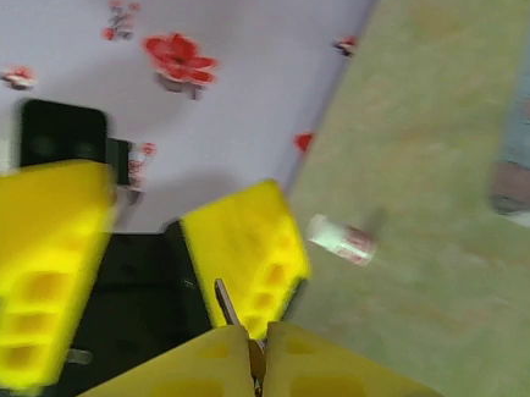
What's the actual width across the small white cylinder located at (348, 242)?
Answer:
1.0 inches
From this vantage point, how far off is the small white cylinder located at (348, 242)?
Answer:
15.9 inches
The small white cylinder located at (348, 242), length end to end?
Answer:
2.4 inches
